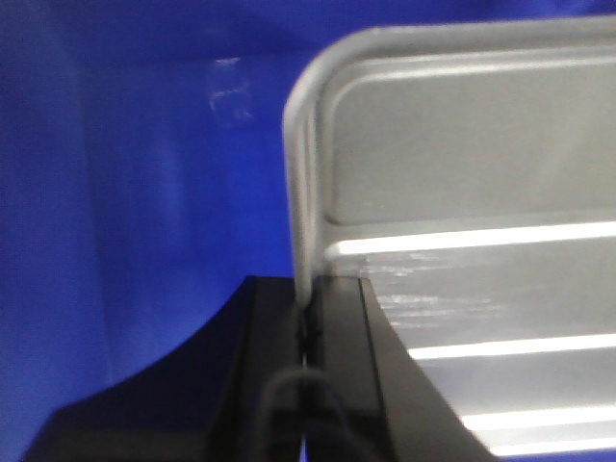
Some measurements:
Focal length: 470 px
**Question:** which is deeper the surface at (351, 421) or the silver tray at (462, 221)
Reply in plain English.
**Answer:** Probably the silver tray at (462, 221).

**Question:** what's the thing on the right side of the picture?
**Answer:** a grey ridged tray or rack

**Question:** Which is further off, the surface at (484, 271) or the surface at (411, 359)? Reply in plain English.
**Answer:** The surface at (484, 271) is the farther one.

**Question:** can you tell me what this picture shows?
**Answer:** a close-up from a gripper camera, with dark gripper fingers at the bottom reaching the edge of a pale grey slatted object against a deep blue background.

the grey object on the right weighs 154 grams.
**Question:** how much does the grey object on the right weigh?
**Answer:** it weighs 154 grams.

